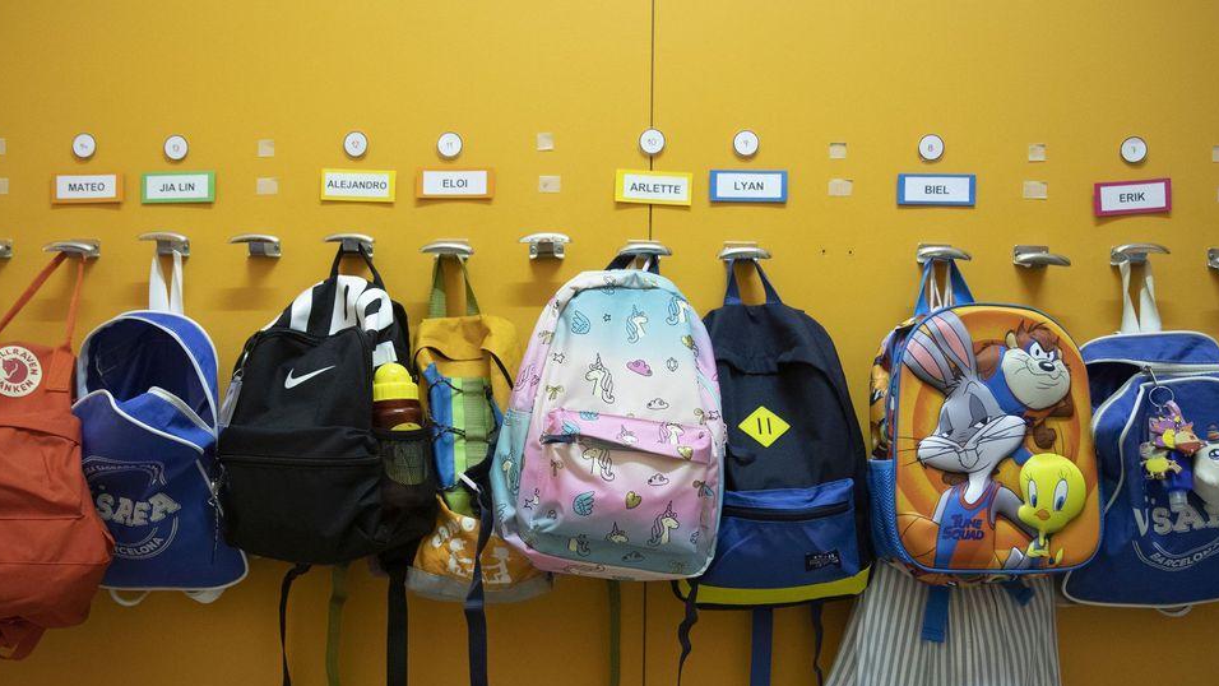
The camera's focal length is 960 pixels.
Question: What's your best estimate of how long the blue vsafa barcelona bag at [156, 446] is?
(a) 79.7 centimeters (b) 43.1 centimeters
Answer: b

Question: Tell me the distance between the camera and the blue vsafa barcelona bag at [156, 446].
(a) 121.2 centimeters (b) 69.0 centimeters
Answer: a

Question: Along the viewing direction, how far away is the black nike backpack at [327, 467]?
(a) 61.3 centimeters (b) 225.4 centimeters (c) 117.5 centimeters (d) 432.2 centimeters
Answer: c

